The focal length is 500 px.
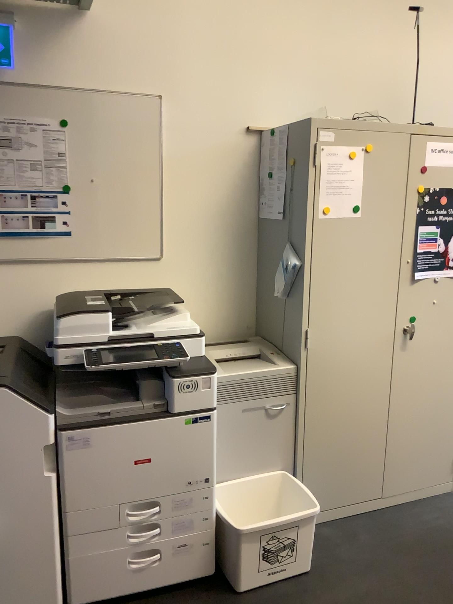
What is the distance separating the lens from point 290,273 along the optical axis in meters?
2.24

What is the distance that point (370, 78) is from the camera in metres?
2.70

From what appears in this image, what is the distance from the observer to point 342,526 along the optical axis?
7.98ft

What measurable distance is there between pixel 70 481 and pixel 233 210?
147 cm

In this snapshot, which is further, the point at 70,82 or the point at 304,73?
the point at 304,73

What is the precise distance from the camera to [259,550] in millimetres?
2045

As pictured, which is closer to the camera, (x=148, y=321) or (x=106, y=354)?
(x=106, y=354)

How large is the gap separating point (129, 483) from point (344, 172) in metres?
1.54

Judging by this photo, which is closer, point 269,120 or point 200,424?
point 200,424

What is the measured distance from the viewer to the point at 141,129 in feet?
7.59

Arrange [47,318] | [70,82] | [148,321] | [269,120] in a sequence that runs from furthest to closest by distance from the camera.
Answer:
1. [269,120]
2. [47,318]
3. [70,82]
4. [148,321]

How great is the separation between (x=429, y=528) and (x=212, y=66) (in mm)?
2455

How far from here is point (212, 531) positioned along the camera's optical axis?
80.6 inches

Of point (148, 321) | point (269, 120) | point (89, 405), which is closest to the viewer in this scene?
point (89, 405)

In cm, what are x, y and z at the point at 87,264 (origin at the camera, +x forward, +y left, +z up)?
(235, 65, 15)

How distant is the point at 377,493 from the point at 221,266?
1416 mm

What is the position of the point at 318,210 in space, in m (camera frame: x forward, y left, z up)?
(2.16, -0.40, 0.37)

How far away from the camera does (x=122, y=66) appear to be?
7.34 ft

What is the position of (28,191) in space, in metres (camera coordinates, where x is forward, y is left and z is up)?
(2.19, 0.86, 0.45)

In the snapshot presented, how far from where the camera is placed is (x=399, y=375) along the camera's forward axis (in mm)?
2490

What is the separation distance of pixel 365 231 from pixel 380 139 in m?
0.40

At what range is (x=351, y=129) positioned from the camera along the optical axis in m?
2.14

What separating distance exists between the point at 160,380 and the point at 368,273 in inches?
42.3
